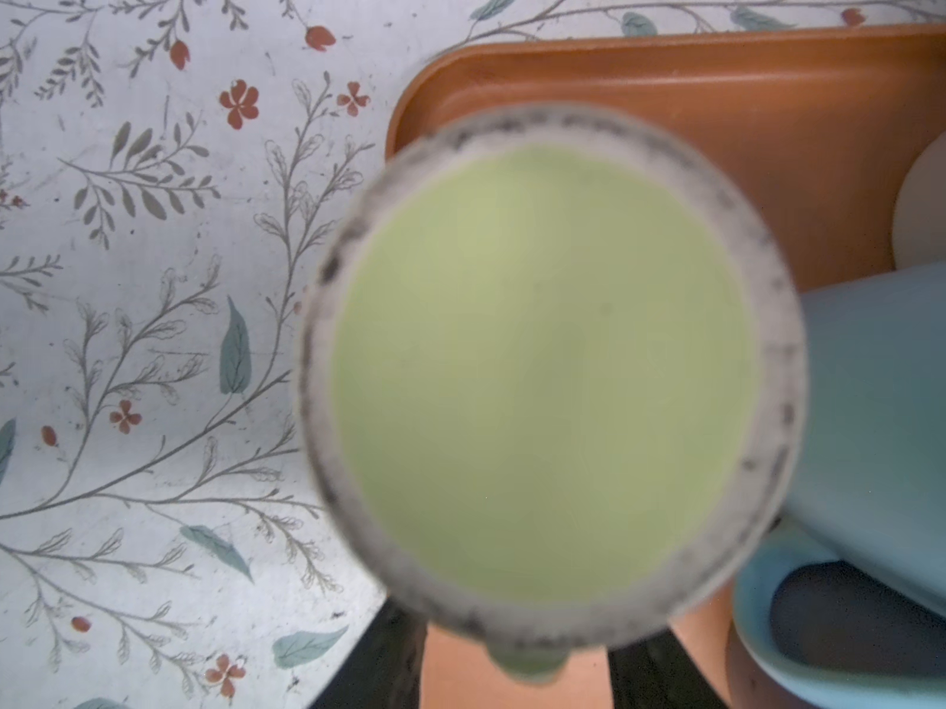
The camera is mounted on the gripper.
the blue mug distance (gripper tips): 3.4 inches
gripper move to the orange tray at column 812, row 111 (L/R, U/D, F/B): 4.3 inches to the right, 3.8 inches up, 4.0 inches forward
